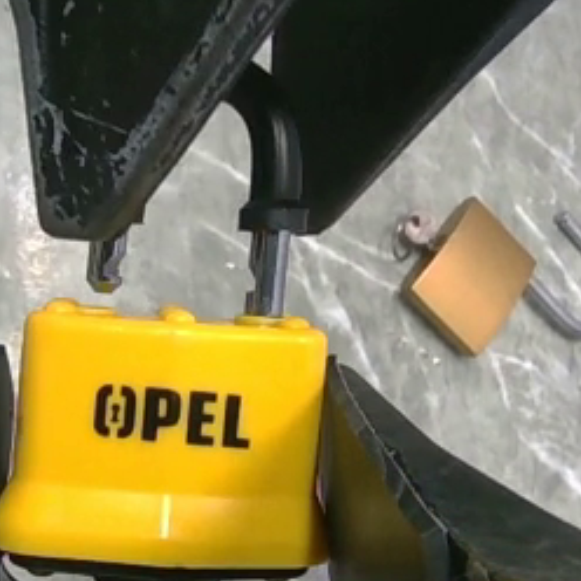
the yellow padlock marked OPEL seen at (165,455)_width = 42 mm
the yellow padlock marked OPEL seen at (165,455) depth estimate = 127 mm
